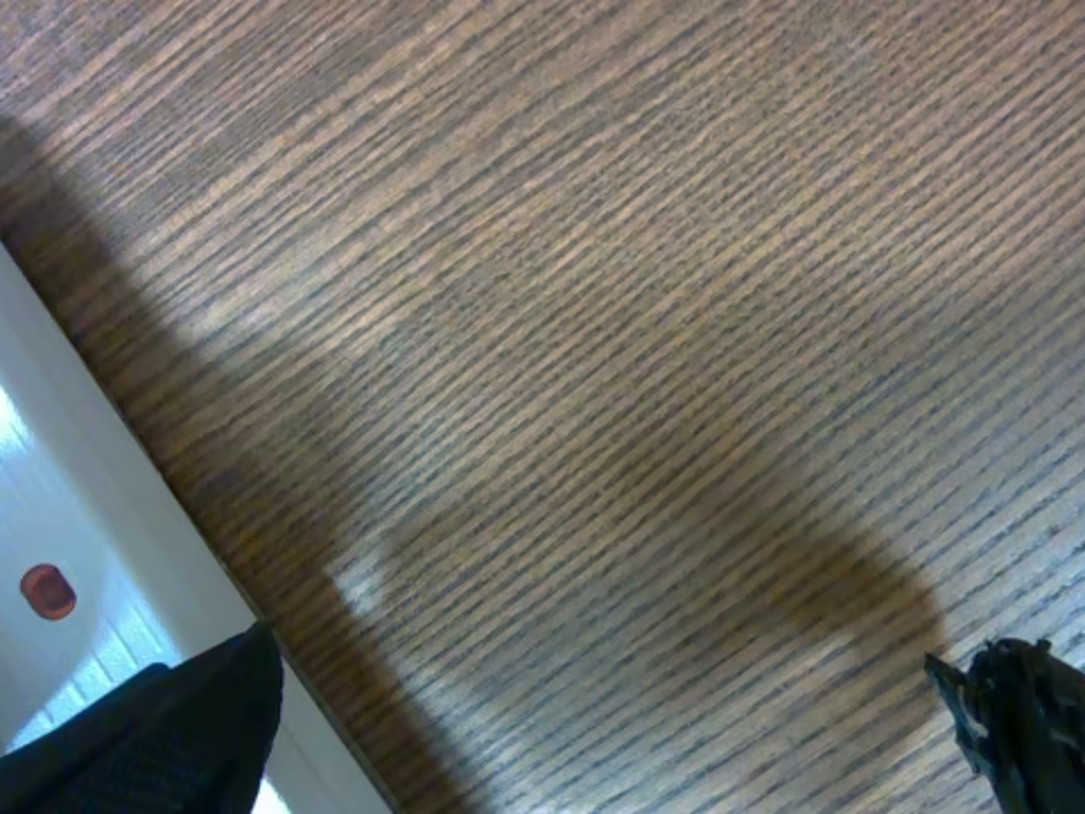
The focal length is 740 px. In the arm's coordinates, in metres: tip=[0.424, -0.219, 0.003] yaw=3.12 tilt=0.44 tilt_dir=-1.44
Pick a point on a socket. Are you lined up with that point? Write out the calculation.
Socket: at (16, 575)
Where the gripper would land: (636, 640)
Offset right in the image ≈ -0.080 m
Offset up in the image ≈ 0.011 m
Image right, in the arm's axes = (cos(yaw), sin(yaw)) = (cos(3.12), sin(3.12)) = (-1.000, 0.022)
Image up, in the arm's axes = (-sin(yaw), cos(yaw)) = (-0.022, -1.000)
Move = offset right × image right + offset up × image up = -0.080 × (-1.000, 0.022) + 0.011 × (-0.022, -1.000) = (0.080, -0.013) m
New position = tip + move = (0.424, -0.219) + (0.080, -0.013) = (0.504, -0.232) m
Length of the move = √(0.080² + (-0.013)²) = 0.081 m
Lined up (within 0.02 m)? 0.081 ≥ 0.02, so no
